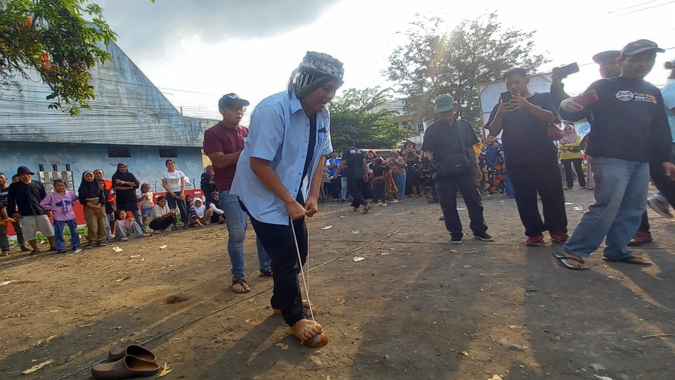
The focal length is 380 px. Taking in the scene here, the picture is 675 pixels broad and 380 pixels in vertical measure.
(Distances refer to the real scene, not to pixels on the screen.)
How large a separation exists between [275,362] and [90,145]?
19.2 metres

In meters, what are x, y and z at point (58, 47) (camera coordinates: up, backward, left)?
(1.87, -4.98, 3.67)

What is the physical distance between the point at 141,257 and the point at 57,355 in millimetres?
3566

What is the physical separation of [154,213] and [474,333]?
8.88 meters

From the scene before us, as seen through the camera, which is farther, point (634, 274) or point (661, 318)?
point (634, 274)

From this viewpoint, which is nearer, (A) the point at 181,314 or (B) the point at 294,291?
(B) the point at 294,291

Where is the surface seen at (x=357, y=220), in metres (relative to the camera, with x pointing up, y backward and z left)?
(-0.63, -7.73, -0.41)

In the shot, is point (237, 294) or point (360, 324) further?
point (237, 294)

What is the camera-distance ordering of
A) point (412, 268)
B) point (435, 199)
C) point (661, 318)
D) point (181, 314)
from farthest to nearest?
point (435, 199) → point (412, 268) → point (181, 314) → point (661, 318)

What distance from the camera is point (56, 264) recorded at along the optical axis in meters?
5.92

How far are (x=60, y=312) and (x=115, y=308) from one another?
1.61 feet

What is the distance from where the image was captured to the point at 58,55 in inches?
199

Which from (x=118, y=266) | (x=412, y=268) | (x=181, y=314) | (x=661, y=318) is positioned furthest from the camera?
(x=118, y=266)

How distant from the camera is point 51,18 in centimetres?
470

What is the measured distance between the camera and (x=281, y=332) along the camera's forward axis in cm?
252

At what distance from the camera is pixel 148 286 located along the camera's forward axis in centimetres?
402

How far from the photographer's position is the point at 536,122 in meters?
4.04

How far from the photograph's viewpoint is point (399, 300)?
9.55 ft

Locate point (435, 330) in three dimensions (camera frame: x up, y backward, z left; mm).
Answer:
(-867, -2346, -608)

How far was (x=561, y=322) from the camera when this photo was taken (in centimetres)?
232

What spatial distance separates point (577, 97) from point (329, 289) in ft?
8.97

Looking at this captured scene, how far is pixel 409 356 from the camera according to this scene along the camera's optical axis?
6.75 feet

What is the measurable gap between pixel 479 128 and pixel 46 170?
93.8 feet
